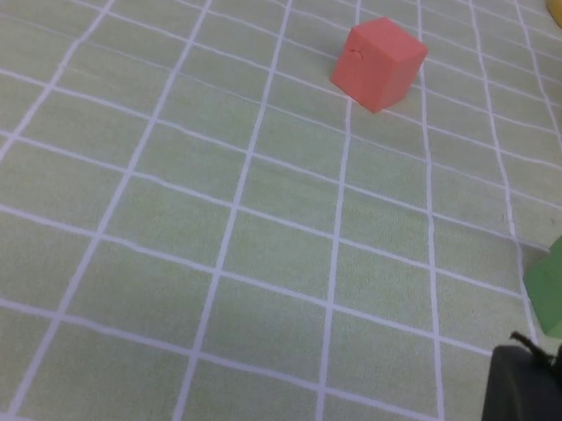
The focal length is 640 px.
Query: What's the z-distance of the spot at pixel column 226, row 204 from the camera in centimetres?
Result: approximately 28.1 cm
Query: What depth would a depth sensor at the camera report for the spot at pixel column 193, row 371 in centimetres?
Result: approximately 22.0 cm
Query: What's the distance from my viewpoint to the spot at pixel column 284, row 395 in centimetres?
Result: approximately 22.4 cm
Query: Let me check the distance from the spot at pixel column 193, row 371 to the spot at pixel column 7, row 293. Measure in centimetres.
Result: approximately 6.9 cm
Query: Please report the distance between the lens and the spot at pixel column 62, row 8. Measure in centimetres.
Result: approximately 34.5 cm
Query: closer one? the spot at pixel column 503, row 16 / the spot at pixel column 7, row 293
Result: the spot at pixel column 7, row 293
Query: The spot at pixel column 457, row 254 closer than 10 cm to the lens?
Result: nope
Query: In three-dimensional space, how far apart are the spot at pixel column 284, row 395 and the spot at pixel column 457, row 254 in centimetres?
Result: approximately 12.5 cm
